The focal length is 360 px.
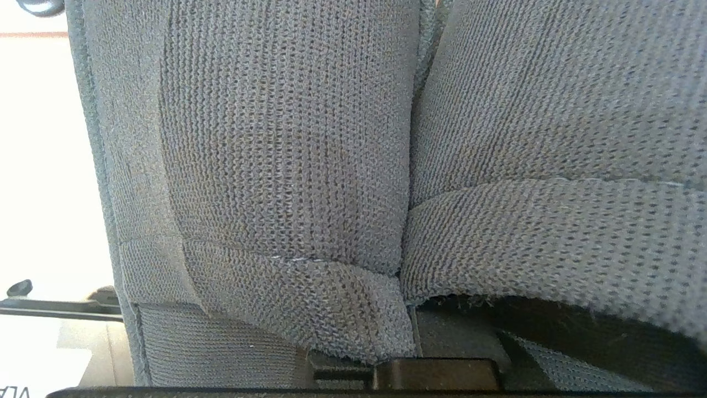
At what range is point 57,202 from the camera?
594 mm

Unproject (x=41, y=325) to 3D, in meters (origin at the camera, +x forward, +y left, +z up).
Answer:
(0.345, 0.307, -0.122)

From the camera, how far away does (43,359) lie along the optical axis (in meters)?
0.342

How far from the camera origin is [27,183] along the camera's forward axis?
23.52 inches

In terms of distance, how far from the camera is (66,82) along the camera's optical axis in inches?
24.16

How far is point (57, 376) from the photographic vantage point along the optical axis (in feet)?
1.116

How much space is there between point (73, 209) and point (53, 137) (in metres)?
0.131

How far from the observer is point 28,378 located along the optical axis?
1.110 feet

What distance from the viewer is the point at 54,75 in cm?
61.4

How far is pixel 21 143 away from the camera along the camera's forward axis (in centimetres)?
60.3

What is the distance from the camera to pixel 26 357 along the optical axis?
34.1 centimetres

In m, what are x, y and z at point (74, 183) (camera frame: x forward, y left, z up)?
(0.597, 0.476, 0.029)

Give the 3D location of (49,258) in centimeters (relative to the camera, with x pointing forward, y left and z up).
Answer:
(58.5, 50.7, -9.5)
